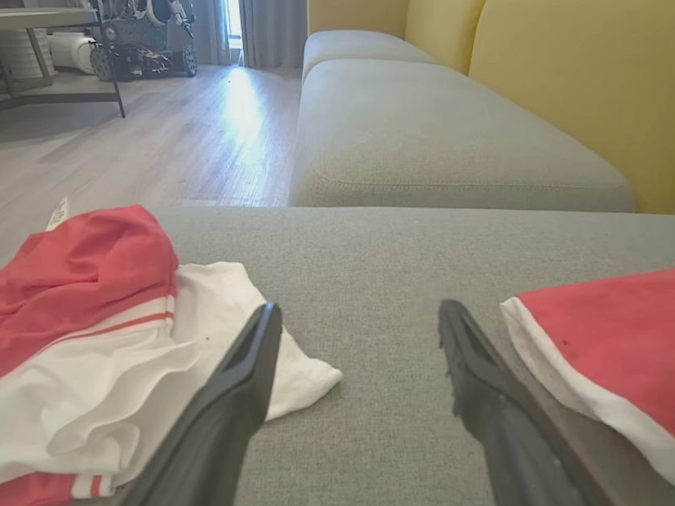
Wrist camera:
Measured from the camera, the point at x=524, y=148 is 66.8 centimeters away.
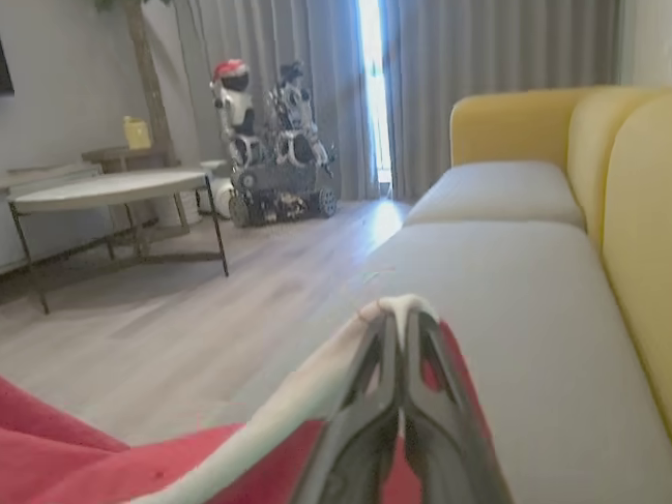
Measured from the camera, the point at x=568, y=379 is 62.1 centimeters away.
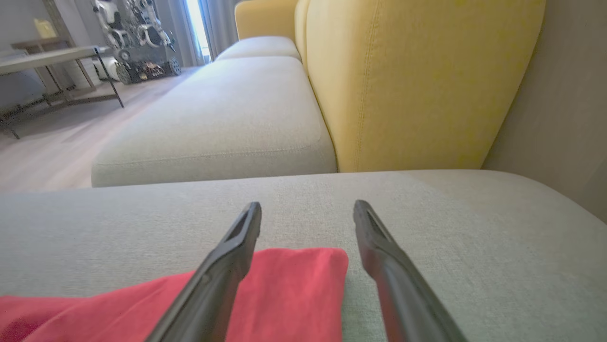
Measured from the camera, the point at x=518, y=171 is 43.1 centimeters away.
